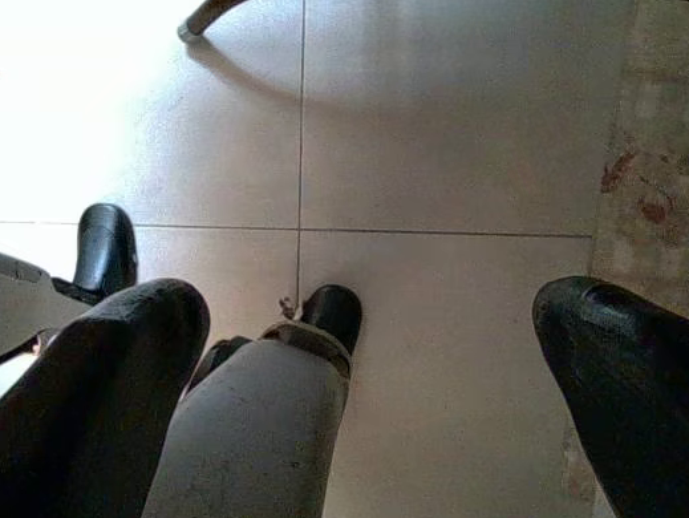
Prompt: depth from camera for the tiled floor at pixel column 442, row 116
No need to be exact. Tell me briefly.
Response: Roughly 59 centimeters.

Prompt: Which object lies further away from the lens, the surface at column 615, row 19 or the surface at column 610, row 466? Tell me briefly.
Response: Probably the surface at column 615, row 19.

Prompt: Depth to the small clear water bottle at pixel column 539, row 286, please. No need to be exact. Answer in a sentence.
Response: I don't see the small clear water bottle anywhere in the frame.

